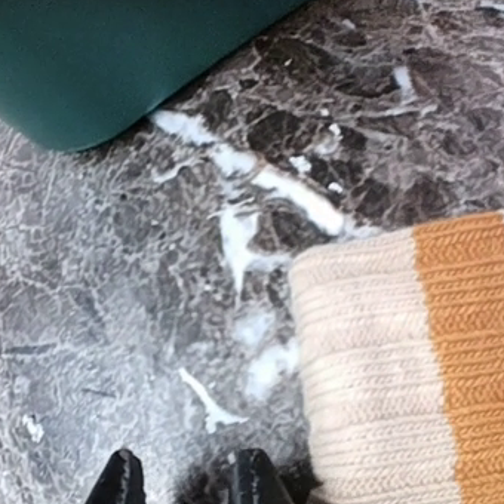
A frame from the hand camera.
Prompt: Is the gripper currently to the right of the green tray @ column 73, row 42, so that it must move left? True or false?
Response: true

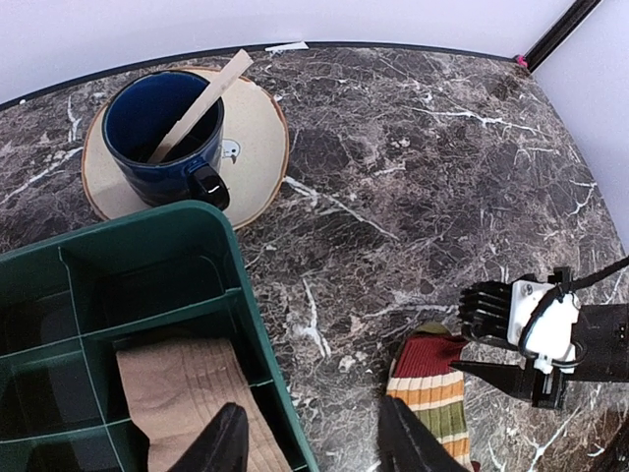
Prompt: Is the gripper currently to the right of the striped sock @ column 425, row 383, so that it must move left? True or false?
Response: false

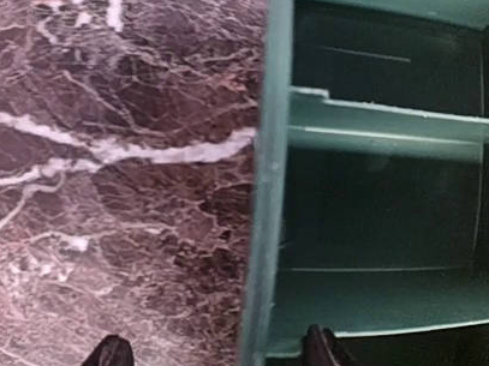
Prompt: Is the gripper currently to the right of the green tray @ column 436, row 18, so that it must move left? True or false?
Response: false

